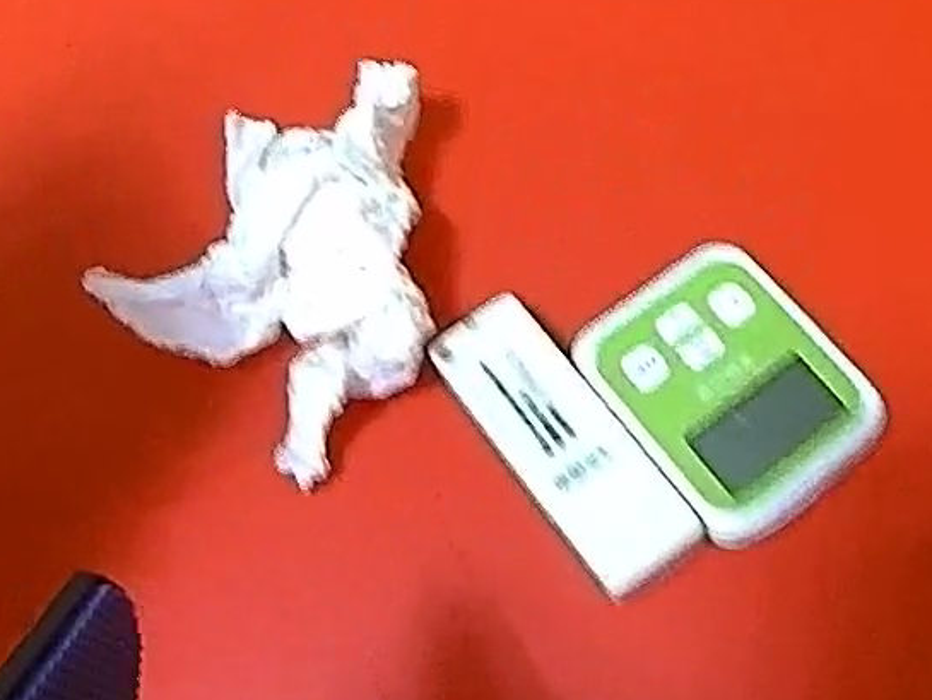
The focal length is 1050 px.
In the picture, is moving to the green timer from the centre a move towards or away from the left edge? away from
If the camera panned left, would the green timer's distance from the centre of the view grow? yes
